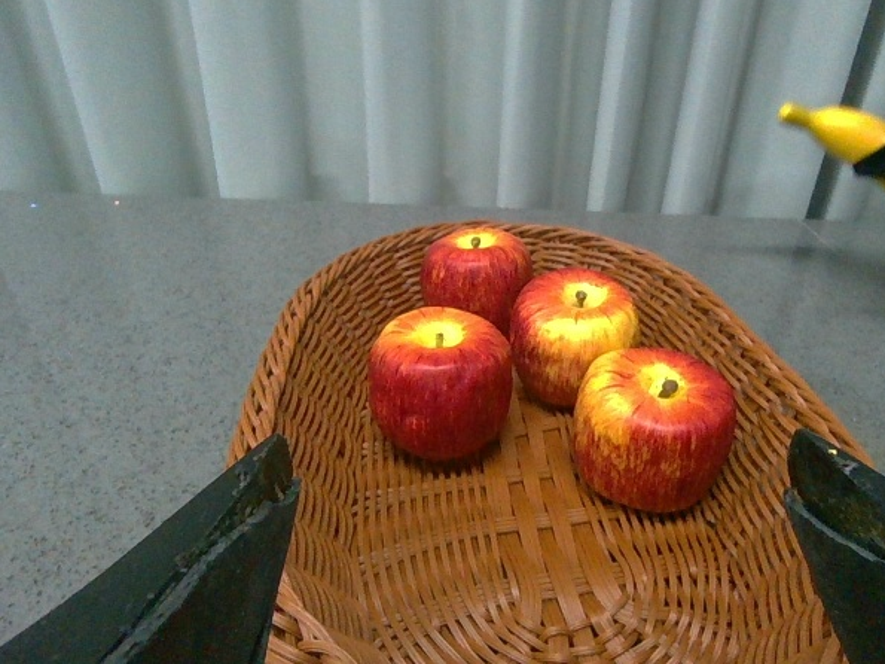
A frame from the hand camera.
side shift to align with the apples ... Left 0.9 in.
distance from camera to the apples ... 10.0 in.
